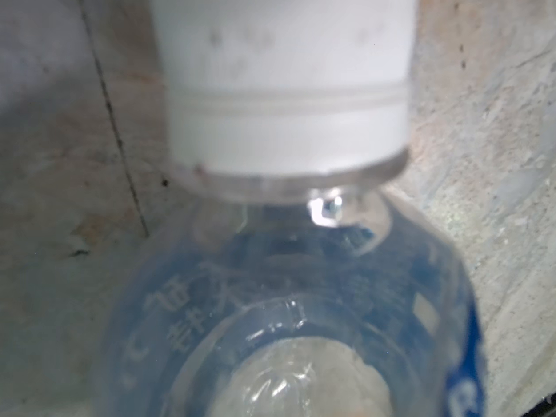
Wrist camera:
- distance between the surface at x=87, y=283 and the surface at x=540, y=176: 0.149 m
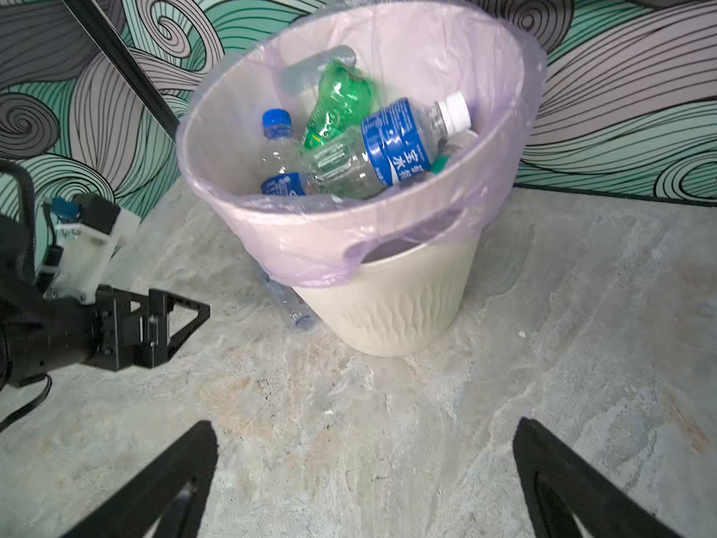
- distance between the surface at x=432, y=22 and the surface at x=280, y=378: 0.434 m
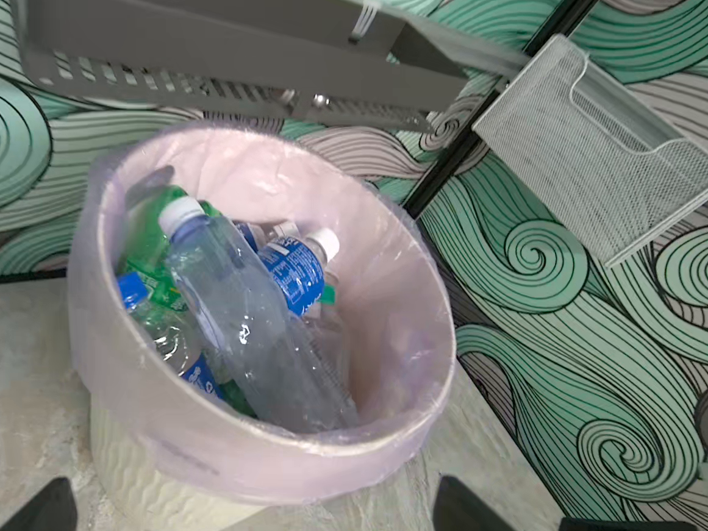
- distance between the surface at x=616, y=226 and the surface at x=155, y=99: 0.584 m
